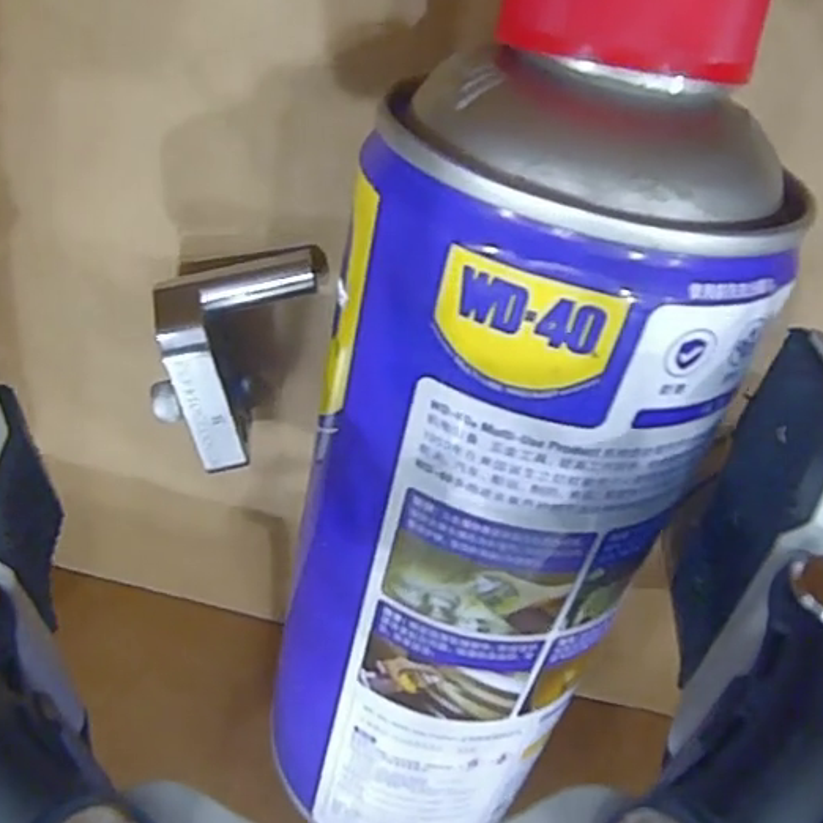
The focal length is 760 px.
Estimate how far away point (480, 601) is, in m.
0.111
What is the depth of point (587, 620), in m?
0.120
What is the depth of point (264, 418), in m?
0.187
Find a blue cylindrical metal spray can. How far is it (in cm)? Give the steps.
Location: (530, 431)
Edges: (350, 224), (721, 420)
Apparent size = sqrt((721 - 350)^2 + (420 - 224)^2) = 420 px
True size ≈ 5.6 cm
Distance from the camera = focal length * true size / apparent size = 760 * 5.6 / 420 = 10.1 cm
